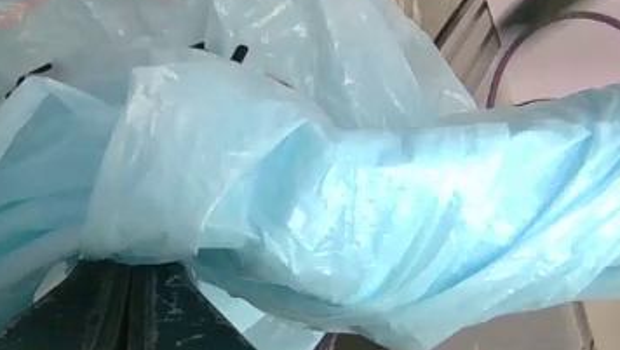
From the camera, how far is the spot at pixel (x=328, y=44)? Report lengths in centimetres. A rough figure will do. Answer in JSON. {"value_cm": 15}
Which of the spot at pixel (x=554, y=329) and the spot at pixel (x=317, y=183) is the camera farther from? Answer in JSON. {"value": "spot at pixel (x=554, y=329)"}
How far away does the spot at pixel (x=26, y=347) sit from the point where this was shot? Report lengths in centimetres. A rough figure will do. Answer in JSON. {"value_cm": 8}
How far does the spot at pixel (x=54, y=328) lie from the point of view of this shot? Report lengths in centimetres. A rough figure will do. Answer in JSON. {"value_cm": 9}
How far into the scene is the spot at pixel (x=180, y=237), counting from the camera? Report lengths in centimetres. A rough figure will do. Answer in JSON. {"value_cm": 11}
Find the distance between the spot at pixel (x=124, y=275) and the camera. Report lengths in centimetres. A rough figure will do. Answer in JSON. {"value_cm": 11}
